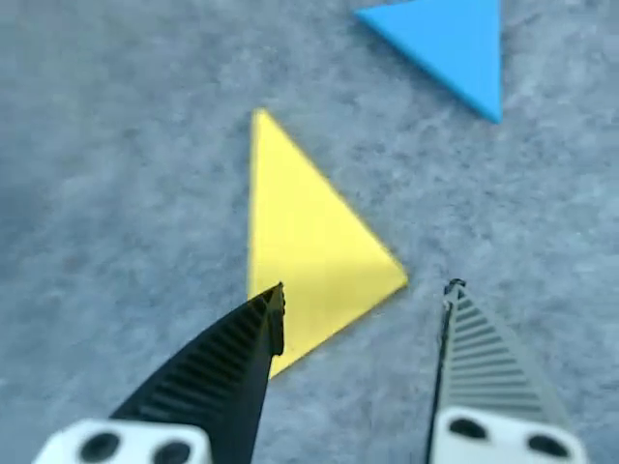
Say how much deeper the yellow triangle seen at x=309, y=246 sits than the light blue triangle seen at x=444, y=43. Close to 0.030 m.
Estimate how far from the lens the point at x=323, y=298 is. It's roughly 0.144 m from the lens.
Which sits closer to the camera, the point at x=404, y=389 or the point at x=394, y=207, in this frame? That would be the point at x=394, y=207.
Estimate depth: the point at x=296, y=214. It's about 0.135 m away.
